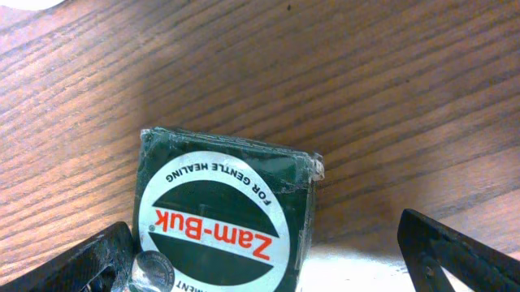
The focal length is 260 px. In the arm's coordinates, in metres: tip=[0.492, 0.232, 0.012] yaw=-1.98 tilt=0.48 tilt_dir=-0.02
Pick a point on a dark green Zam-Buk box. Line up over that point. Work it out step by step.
Dark green Zam-Buk box: pixel (223, 212)
Spot straight below the gripper: (257, 241)
Offset right in the image: about -0.009 m
Offset up in the image: about 0.013 m
Image right, in the arm's axes = (cos(yaw), sin(yaw)) = (cos(-1.98), sin(-1.98)) = (-0.398, -0.917)
Image up, in the arm's axes = (-sin(yaw), cos(yaw)) = (0.917, -0.398)
Move = offset right * image right + offset up * image up = -0.009 * (-0.398, -0.917) + 0.013 * (0.917, -0.398) = (0.016, 0.003) m
Goal = tip + move = (0.492, 0.232) + (0.016, 0.003) = (0.508, 0.235) m
Length of the move = sqrt(0.016^2 + 0.003^2) = 0.016 m
Lined up already (within 0.02 m)? 0.016 < 0.02, so yes
